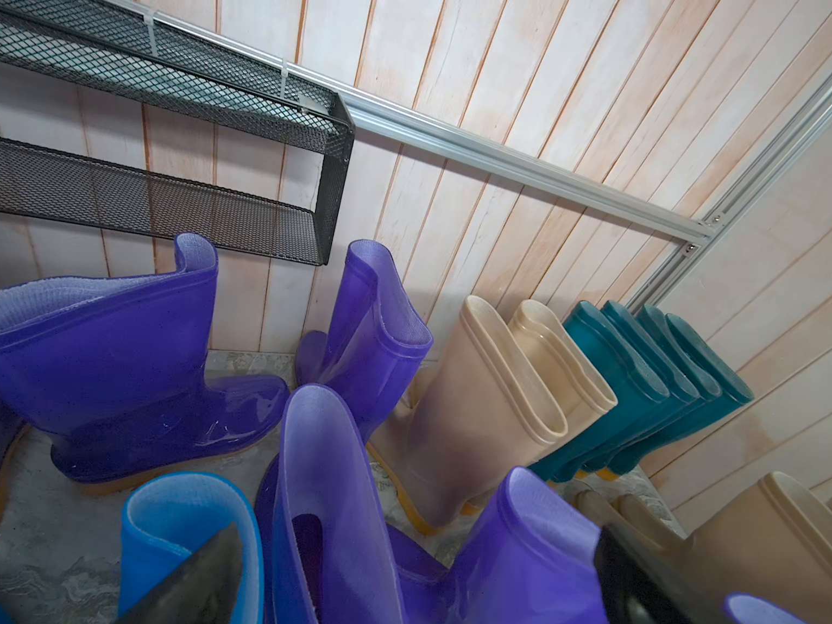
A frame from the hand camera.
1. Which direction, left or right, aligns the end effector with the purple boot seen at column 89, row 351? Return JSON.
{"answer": "left"}
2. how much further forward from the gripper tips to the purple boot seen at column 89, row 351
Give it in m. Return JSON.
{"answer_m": 0.157}
